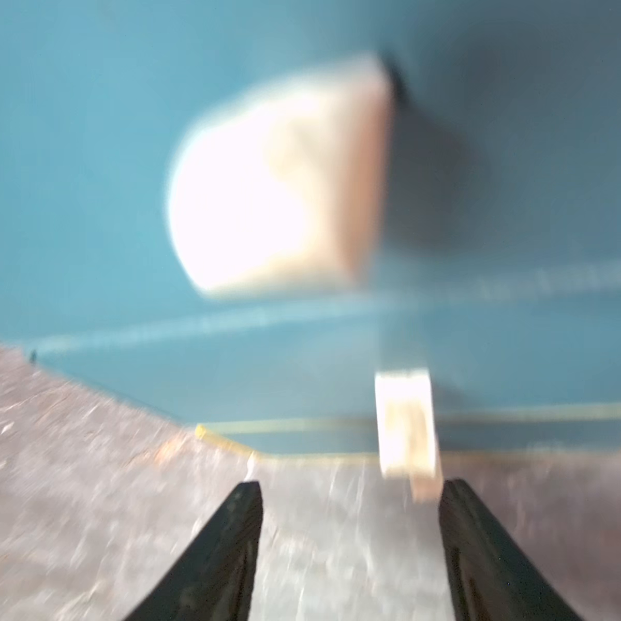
What distance lies between the small white handle seen at x=410, y=430 and the tips of the gripper in centimetres? No need to be exact. Just the number. 3
